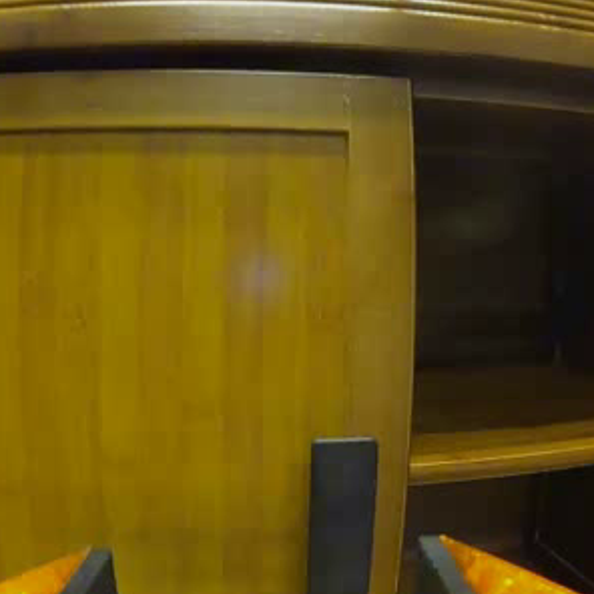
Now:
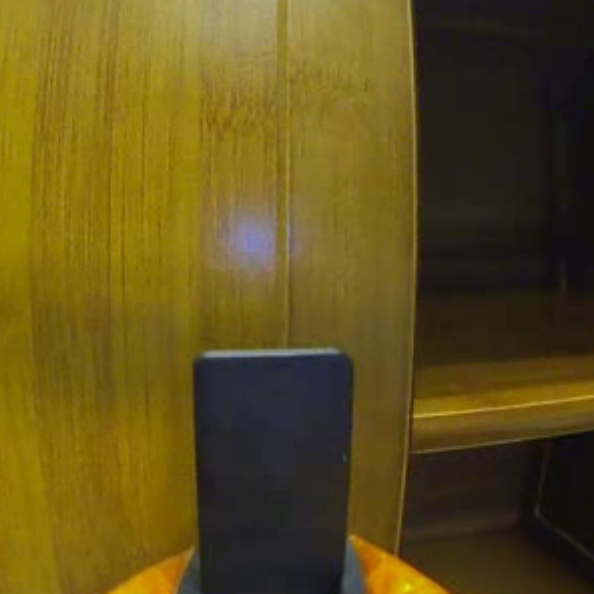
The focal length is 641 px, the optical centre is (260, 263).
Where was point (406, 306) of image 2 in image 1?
[406, 412]
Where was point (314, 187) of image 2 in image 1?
[361, 350]
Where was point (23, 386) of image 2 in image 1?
[210, 448]
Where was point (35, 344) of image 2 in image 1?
[218, 427]
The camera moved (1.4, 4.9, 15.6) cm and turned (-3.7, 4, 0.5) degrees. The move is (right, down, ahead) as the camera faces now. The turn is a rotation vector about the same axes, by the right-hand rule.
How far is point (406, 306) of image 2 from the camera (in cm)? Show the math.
In image 1: (406, 412)
Lens distortion: too large to triangulate
Depth ≈ 16.3 cm
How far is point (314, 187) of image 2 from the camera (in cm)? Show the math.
In image 1: (361, 350)
Lens distortion: too large to triangulate
Depth ≈ 15.8 cm
